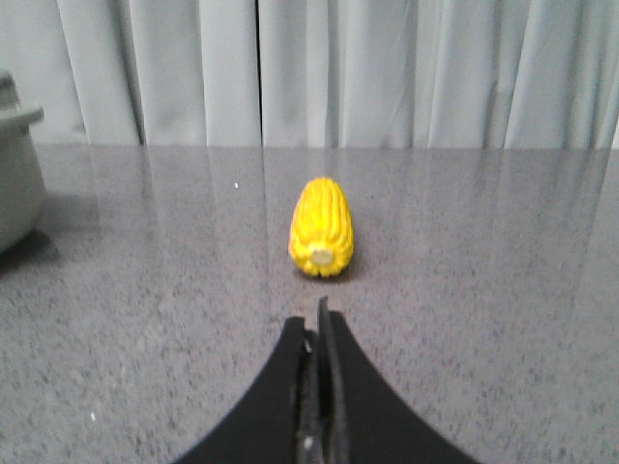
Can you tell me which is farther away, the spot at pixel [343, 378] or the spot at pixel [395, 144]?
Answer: spot at pixel [395, 144]
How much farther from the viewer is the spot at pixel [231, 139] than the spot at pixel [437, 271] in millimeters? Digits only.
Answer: 390
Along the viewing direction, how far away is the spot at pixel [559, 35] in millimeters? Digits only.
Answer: 685
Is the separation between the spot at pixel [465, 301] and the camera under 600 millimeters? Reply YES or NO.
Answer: YES
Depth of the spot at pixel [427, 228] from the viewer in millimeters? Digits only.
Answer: 467
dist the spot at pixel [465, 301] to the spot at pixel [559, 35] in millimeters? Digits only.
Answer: 528
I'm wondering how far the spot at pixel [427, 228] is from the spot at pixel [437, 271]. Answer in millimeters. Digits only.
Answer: 87
